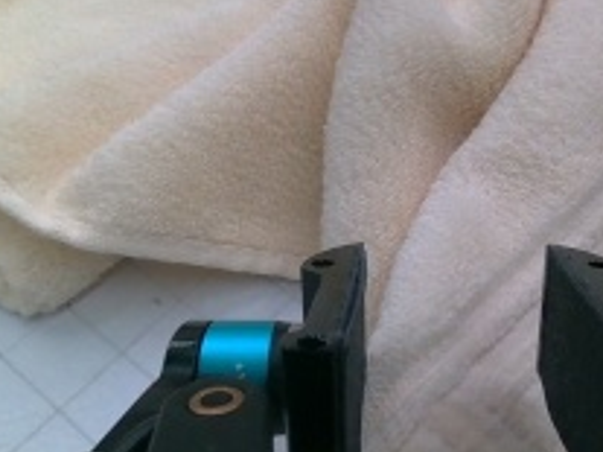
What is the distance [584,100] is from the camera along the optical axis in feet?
0.477

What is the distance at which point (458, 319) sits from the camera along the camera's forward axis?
126mm

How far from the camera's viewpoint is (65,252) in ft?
0.566

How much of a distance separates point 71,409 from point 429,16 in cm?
12.9

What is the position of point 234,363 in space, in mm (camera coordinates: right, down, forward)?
(-8, 18, 82)

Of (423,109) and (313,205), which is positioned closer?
(423,109)

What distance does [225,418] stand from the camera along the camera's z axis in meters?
0.068

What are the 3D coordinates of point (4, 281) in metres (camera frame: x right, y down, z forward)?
(-0.079, 0.015, 0.183)

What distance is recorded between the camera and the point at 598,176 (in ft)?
0.459

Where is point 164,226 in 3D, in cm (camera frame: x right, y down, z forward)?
(-3.4, 0.0, 16.8)

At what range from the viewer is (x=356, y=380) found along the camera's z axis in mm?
87

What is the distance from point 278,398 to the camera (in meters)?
0.080

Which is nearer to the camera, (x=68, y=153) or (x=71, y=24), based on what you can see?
(x=68, y=153)

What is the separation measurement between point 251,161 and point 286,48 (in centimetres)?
3.1

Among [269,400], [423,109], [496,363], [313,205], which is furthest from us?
[313,205]

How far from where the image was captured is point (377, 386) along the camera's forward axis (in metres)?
0.117

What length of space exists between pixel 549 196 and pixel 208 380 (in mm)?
94

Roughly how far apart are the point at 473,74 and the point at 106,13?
16.7 centimetres

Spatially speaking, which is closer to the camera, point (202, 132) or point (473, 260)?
point (473, 260)

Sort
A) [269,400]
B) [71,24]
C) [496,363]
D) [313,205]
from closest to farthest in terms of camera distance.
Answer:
1. [269,400]
2. [496,363]
3. [313,205]
4. [71,24]

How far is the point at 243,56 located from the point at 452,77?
5.5cm

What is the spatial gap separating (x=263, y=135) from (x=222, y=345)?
9.5 cm

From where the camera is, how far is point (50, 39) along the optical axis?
10.12 inches
